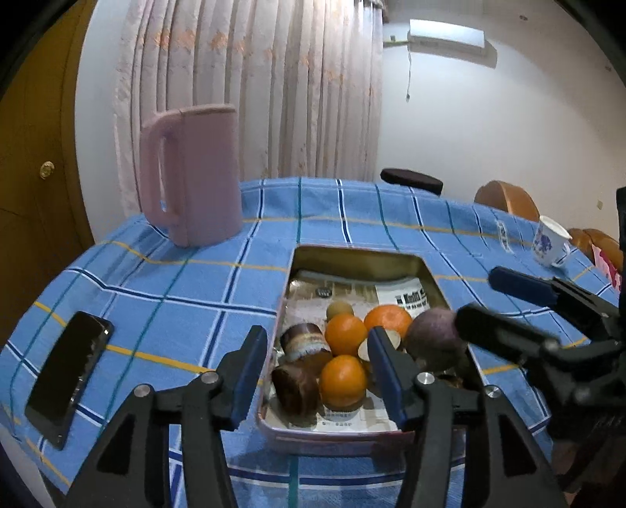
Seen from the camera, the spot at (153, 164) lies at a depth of 8.9 inches.
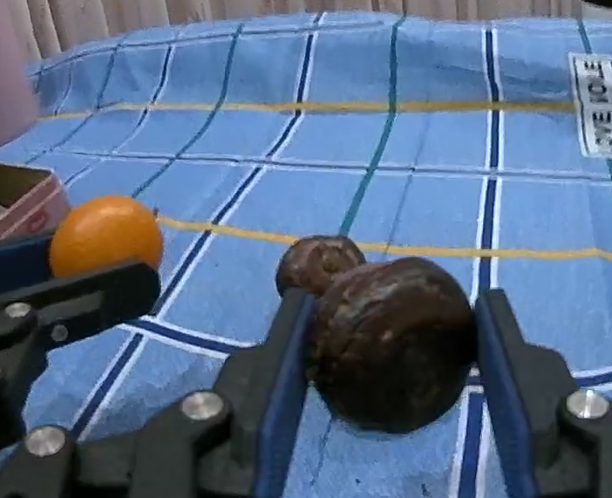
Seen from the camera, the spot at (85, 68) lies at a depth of 21.4 inches.
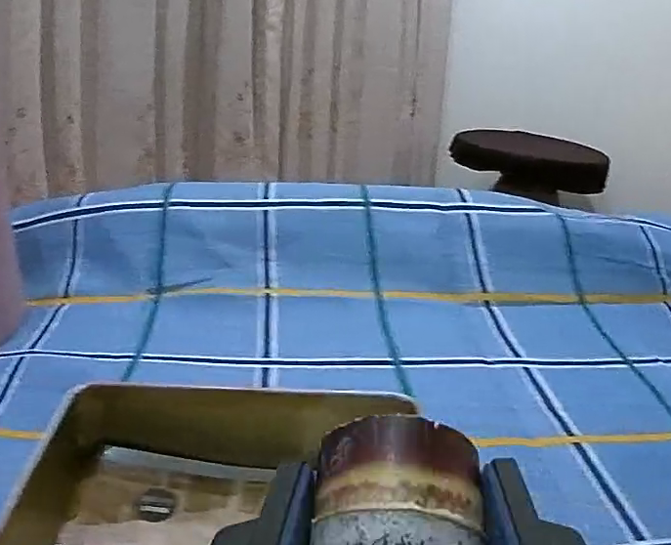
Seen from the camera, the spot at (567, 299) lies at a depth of 16.8 inches.
